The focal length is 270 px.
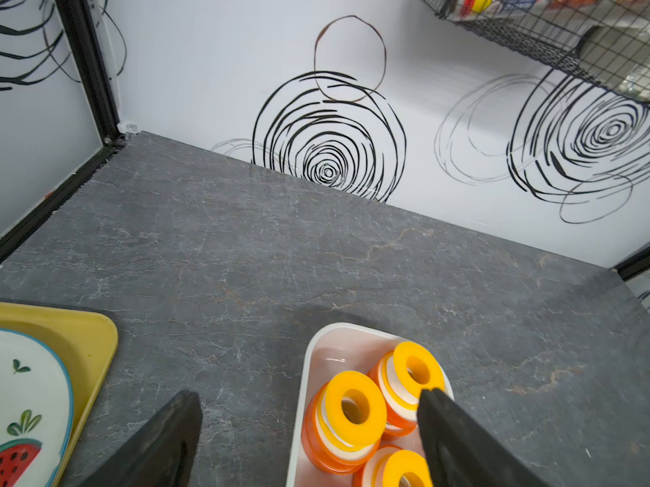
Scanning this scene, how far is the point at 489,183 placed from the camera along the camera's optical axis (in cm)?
59.2

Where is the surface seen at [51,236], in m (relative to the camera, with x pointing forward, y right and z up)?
(0.334, -0.360, 0.008)

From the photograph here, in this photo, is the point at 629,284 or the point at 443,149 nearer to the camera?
the point at 443,149

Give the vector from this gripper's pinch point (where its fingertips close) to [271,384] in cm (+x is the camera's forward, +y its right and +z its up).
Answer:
(21.5, -5.7, -10.1)

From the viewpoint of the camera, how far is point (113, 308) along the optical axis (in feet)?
1.003

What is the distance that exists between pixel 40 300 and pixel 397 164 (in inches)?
23.19

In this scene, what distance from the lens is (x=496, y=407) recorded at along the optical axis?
1.240ft

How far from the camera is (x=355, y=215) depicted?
1.781 ft

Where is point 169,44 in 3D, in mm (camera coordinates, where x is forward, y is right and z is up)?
(445, -263, 314)

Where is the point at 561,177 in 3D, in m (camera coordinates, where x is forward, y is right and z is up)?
(0.579, 0.471, 0.124)

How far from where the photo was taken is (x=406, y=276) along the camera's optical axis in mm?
481

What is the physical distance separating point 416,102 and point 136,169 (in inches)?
19.71

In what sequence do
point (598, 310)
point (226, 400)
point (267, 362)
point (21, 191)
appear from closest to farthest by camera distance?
point (226, 400), point (267, 362), point (21, 191), point (598, 310)

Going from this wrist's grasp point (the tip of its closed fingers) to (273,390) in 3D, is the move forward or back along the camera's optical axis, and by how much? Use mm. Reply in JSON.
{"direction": "forward", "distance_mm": 211}

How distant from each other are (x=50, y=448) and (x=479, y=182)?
0.724 m

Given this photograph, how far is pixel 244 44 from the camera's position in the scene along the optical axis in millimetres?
445

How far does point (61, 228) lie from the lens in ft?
1.133

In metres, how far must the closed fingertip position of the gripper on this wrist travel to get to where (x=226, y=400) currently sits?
0.240

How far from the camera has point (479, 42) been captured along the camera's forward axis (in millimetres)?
440

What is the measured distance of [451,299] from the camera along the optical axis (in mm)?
478

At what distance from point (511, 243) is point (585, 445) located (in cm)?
36.5

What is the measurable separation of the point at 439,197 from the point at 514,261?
0.196 m

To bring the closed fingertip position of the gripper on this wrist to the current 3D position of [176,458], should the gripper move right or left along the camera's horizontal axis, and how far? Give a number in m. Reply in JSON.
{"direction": "left", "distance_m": 0.037}

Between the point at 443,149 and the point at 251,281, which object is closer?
the point at 251,281

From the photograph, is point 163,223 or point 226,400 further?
point 163,223

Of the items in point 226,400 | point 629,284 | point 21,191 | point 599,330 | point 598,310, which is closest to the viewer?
point 226,400

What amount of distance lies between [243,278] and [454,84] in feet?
1.505
